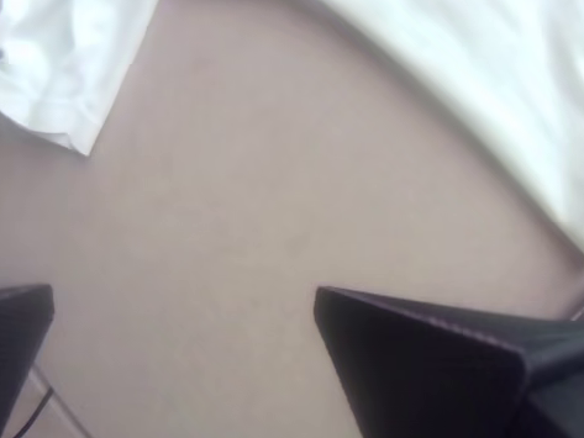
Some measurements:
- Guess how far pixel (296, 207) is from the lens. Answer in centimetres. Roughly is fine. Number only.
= 24
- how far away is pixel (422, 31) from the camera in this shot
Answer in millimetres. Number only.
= 210
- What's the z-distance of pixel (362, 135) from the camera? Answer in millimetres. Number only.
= 231
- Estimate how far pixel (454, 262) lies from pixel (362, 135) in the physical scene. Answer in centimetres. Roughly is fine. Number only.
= 9
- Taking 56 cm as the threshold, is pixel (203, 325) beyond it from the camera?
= No.
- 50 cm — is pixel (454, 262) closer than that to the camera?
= Yes.
